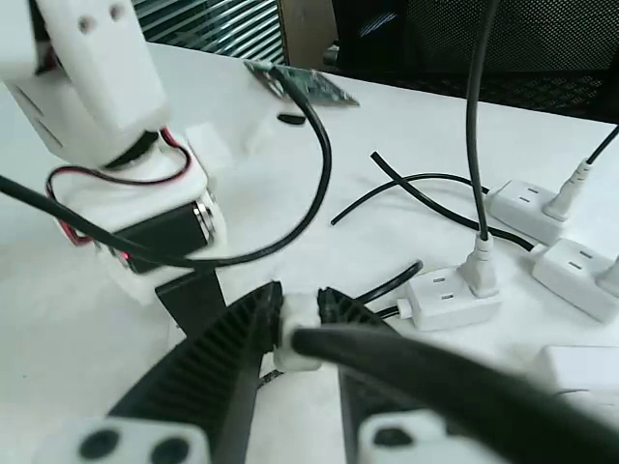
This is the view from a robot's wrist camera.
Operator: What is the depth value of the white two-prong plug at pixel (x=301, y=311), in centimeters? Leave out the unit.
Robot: 12.1
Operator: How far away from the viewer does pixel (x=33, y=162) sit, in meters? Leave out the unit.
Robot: 0.399
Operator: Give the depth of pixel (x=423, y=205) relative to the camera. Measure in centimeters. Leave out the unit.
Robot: 32.9
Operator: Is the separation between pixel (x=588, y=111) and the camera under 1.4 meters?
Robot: yep
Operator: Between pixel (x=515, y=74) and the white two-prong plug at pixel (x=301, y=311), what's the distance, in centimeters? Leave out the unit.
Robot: 63.5
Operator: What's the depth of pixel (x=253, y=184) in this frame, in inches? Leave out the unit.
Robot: 14.1
